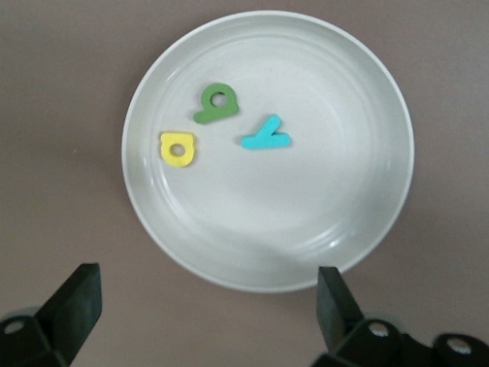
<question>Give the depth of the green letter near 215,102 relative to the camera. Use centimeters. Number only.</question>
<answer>26.9</answer>
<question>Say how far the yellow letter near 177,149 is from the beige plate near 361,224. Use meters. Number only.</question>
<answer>0.145</answer>
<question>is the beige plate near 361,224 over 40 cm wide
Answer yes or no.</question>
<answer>No.</answer>
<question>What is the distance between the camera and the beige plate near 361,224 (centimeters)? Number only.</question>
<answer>27.3</answer>
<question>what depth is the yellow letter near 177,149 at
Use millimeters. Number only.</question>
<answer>276</answer>
